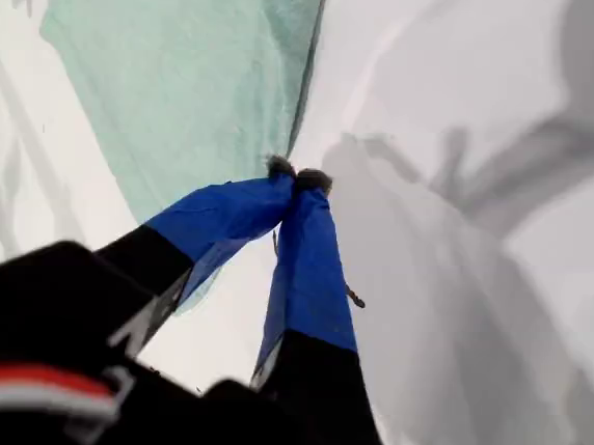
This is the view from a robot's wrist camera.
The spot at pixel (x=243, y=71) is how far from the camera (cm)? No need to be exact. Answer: 25 centimetres
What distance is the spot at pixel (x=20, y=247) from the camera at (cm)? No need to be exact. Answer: 48 centimetres
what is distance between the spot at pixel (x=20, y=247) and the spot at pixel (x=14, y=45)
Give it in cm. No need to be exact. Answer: 18 centimetres
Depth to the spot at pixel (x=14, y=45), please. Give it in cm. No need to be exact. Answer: 44 centimetres
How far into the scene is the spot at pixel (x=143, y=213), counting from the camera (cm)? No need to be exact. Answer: 32 centimetres
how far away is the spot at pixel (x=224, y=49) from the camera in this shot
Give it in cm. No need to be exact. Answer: 25 centimetres
